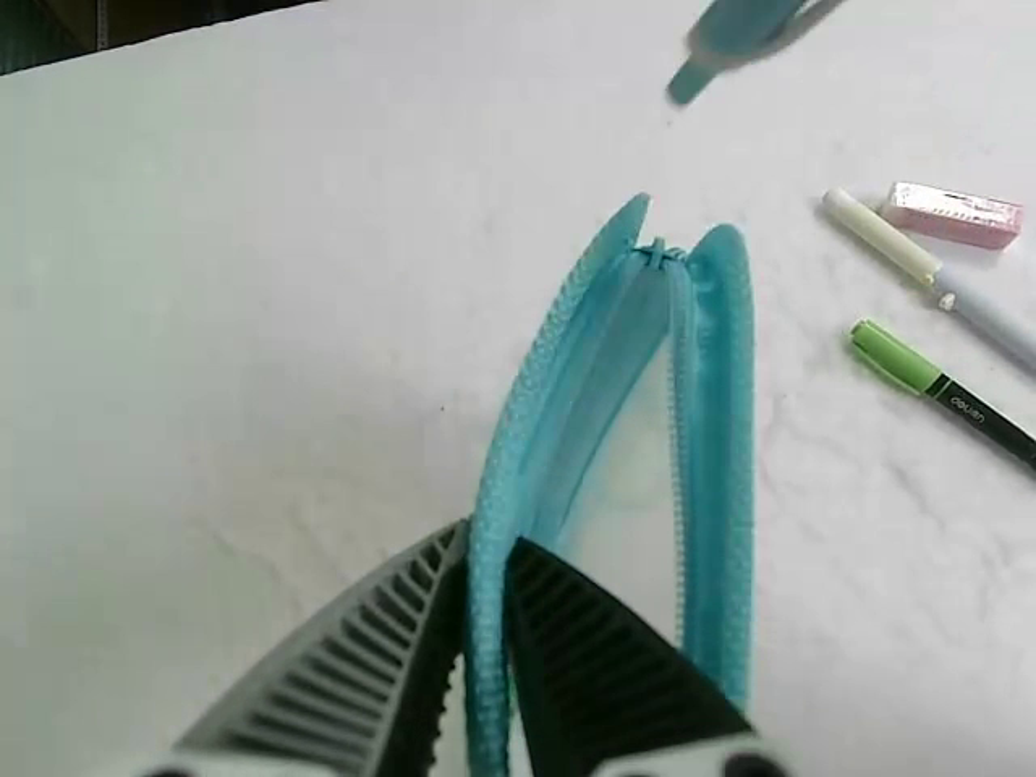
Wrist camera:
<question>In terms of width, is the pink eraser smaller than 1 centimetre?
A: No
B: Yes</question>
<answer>A</answer>
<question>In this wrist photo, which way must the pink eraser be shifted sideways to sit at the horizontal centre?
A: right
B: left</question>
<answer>B</answer>
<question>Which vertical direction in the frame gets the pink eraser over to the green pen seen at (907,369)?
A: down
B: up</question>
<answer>A</answer>
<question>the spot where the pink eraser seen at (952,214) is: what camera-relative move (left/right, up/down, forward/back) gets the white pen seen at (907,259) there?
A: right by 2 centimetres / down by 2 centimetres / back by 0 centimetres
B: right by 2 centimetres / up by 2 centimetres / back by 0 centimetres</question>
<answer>B</answer>
